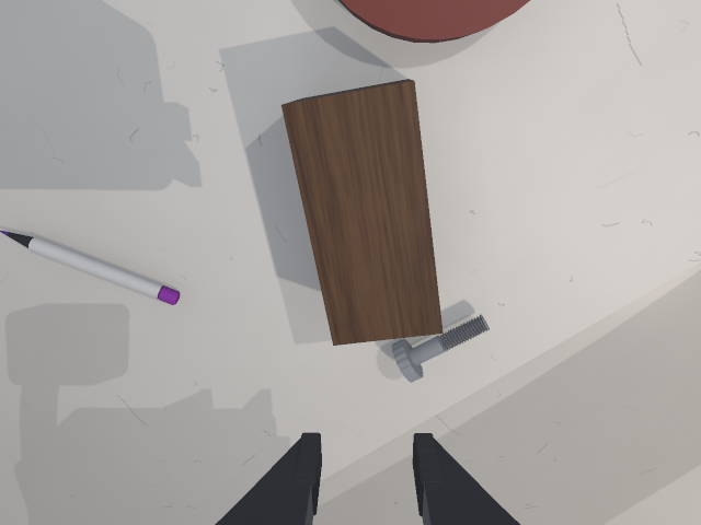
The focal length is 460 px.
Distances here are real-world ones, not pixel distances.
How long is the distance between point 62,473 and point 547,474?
33.9cm

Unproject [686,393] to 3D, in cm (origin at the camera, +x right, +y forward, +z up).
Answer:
(20.0, 27.5, -7.8)

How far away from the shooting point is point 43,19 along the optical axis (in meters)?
0.219

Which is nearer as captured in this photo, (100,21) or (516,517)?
(100,21)

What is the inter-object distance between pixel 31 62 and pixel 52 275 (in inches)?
4.57

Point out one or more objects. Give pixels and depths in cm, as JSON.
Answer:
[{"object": "block", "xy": [367, 210], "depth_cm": 19.3}, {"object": "bolt", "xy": [434, 347], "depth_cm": 25.4}, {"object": "pen", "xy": [96, 268], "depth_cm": 25.9}]

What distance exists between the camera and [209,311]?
27.4 cm

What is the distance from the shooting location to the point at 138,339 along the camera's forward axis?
285mm

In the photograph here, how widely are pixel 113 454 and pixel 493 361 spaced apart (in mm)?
266

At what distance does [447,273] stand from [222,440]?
188 millimetres

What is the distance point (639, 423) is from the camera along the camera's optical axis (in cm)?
28.6

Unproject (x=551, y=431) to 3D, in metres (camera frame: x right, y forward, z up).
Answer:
(0.127, 0.293, -0.107)

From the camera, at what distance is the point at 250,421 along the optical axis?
30.4 centimetres

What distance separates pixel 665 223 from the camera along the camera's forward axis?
0.236m

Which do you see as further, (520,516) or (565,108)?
(520,516)

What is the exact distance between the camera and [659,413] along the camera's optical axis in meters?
0.282

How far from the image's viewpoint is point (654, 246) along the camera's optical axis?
0.790 ft

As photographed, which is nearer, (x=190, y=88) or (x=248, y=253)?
(x=190, y=88)
